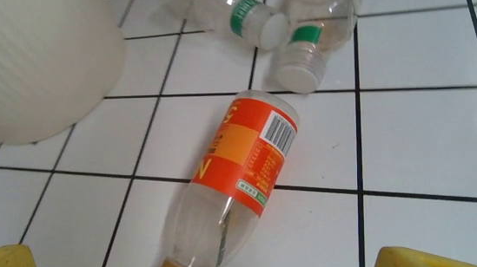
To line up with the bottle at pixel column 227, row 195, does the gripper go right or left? right
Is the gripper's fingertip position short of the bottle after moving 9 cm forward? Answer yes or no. Yes.
